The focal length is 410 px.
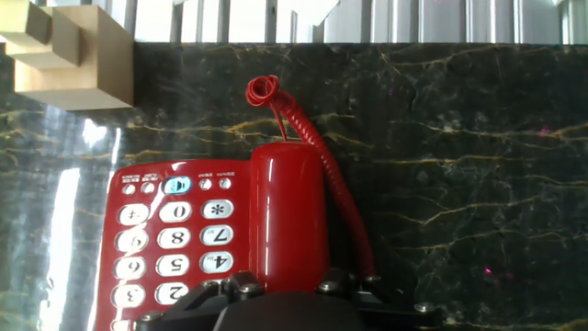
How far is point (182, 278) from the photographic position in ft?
0.935

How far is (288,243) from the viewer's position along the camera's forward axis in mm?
209

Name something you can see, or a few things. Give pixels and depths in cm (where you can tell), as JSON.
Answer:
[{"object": "pale wooden block", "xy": [68, 51], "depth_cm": 27.3}, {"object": "handset", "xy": [289, 216], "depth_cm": 21.2}, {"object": "pale keypad", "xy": [170, 241], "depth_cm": 29.3}, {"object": "coiled cord", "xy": [337, 178]}]

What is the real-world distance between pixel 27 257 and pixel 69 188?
0.064 meters

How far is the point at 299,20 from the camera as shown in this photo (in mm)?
347

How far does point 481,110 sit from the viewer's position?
1.093 ft

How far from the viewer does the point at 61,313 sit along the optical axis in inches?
12.95

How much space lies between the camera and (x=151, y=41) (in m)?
0.350

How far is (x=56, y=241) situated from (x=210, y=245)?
140mm

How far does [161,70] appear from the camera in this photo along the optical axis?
34.6cm

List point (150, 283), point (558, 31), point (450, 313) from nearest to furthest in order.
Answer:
point (150, 283) < point (450, 313) < point (558, 31)

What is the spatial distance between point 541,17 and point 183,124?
0.306 m

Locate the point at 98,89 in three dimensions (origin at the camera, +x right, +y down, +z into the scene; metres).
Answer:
(-0.138, -0.050, 0.290)

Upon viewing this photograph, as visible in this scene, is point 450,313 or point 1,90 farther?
point 1,90

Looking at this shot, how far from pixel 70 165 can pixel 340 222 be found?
0.737 ft

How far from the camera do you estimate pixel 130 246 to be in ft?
0.964

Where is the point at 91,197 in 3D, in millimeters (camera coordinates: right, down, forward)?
(-166, 29, 338)

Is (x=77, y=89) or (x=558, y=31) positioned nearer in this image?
(x=77, y=89)
